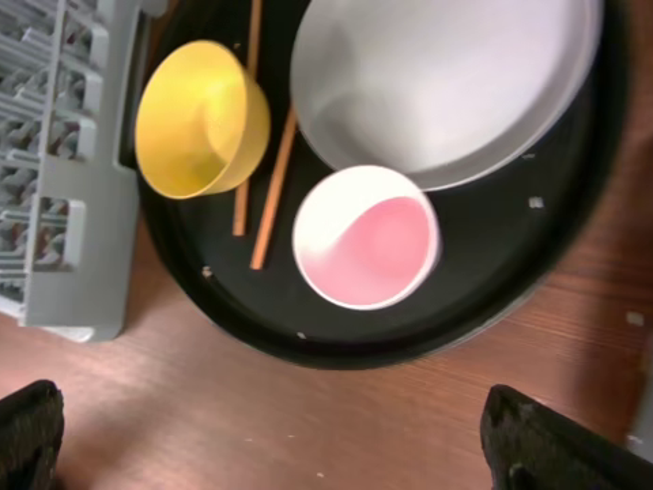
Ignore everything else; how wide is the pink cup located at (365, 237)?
8 centimetres
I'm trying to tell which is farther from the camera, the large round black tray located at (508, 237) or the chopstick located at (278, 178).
The chopstick
